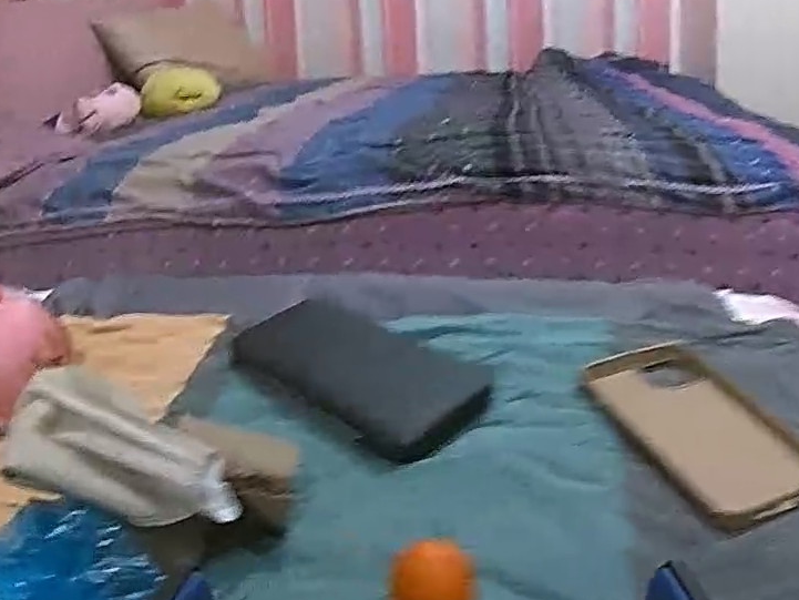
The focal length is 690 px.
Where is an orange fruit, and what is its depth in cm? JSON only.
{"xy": [432, 590], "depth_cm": 23.3}
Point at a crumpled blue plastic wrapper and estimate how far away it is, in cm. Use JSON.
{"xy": [42, 593], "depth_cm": 18.3}
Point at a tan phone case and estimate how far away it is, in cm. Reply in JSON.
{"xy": [705, 431], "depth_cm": 32.1}
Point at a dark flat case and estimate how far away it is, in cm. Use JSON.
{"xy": [362, 377], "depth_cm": 37.0}
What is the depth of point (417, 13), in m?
2.482
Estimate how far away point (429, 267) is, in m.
0.920
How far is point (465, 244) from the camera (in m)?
0.897
